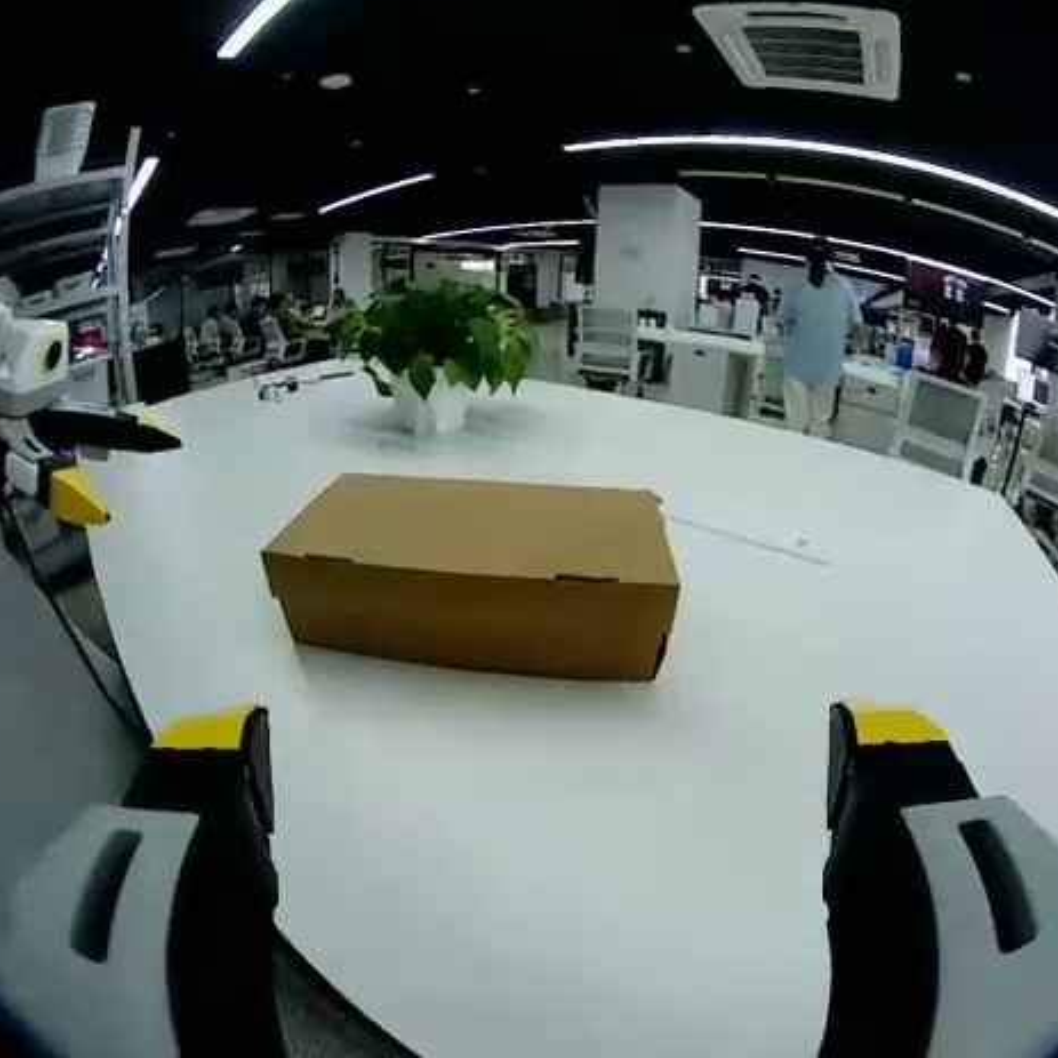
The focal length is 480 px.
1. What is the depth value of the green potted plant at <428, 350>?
769 millimetres
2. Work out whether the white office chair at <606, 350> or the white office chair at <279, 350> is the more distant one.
The white office chair at <279, 350>
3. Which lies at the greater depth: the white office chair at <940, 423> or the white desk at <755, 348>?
The white desk
